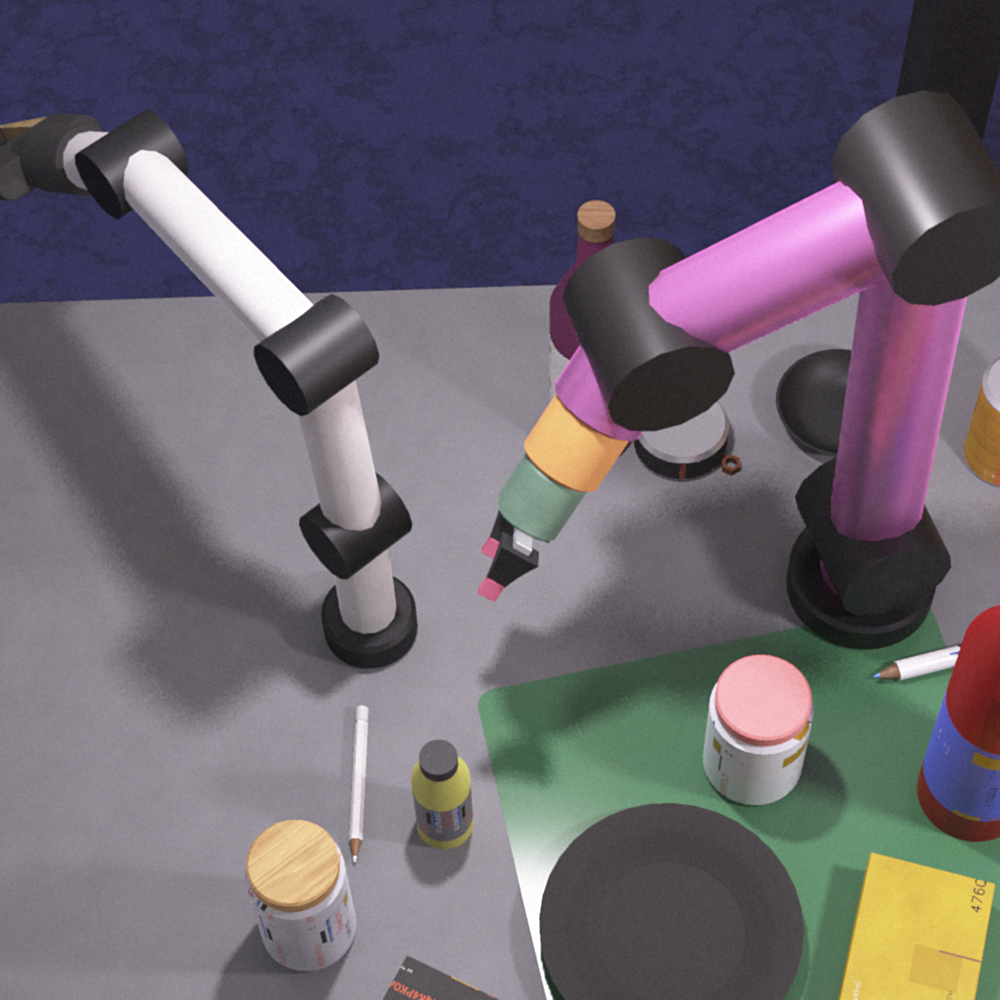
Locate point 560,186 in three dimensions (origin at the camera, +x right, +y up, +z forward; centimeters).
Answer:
(8.9, 46.2, 312.8)

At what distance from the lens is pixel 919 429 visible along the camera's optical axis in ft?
5.193

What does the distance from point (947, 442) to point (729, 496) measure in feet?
0.684

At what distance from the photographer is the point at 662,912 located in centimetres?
168.4

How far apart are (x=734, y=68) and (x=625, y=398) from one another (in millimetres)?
1853

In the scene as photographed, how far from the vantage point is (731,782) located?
170.9 centimetres

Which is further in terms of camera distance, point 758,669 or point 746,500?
point 746,500

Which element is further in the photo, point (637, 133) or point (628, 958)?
point (637, 133)

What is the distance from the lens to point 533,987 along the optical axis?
1.657 metres

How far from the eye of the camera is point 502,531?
1656 millimetres

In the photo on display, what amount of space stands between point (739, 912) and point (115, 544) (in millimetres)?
639

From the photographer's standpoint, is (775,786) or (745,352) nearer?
(775,786)

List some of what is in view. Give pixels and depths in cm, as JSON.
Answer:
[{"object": "pencil", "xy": [358, 779], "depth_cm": 174.8}, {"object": "jar", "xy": [300, 895], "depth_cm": 156.3}]

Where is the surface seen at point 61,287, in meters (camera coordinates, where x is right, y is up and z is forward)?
(-0.629, 0.305, 3.045)

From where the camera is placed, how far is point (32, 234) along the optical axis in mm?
3101

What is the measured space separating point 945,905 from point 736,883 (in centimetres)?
16.4

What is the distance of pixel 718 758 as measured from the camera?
1.697 meters

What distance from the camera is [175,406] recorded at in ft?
6.467
